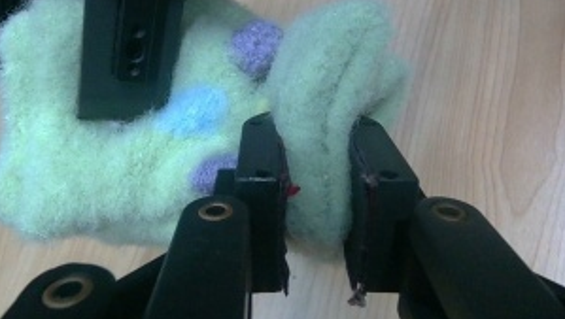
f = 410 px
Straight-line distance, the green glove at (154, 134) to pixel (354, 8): 56mm.
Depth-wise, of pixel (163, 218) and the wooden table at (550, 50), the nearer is pixel (163, 218).
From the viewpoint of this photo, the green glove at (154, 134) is 100mm away.
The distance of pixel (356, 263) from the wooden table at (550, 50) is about 195mm.
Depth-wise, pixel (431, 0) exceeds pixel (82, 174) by 138mm.
